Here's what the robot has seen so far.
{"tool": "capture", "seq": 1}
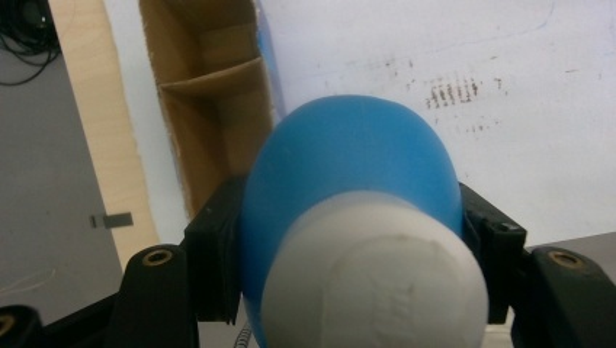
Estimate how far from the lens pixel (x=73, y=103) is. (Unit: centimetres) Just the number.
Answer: 113
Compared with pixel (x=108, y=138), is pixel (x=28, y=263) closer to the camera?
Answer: No
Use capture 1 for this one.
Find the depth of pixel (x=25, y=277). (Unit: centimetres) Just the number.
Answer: 121
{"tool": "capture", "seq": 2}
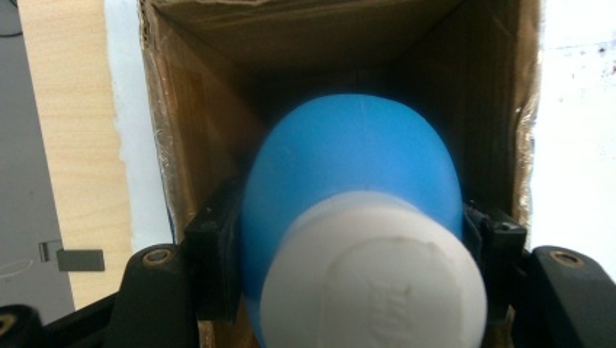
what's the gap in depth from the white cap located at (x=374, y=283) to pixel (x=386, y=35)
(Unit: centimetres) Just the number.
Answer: 8
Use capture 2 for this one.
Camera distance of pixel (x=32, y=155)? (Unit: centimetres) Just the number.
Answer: 98
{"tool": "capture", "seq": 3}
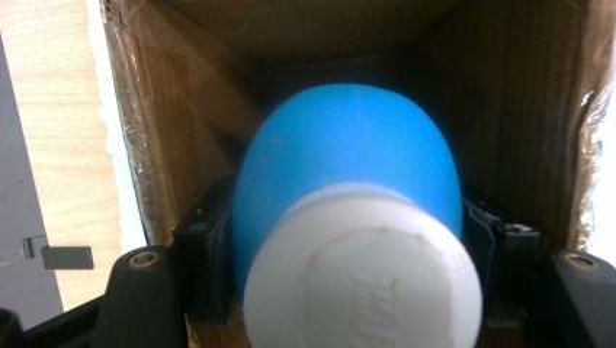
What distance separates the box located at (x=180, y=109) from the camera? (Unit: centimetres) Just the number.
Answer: 9
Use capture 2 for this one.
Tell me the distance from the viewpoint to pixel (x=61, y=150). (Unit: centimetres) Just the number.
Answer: 28
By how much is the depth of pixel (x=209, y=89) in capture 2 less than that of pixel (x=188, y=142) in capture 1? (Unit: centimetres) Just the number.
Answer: 20
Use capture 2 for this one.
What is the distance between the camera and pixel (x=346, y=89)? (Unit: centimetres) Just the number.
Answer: 23
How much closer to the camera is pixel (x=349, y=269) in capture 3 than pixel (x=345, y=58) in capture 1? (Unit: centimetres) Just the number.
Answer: 38
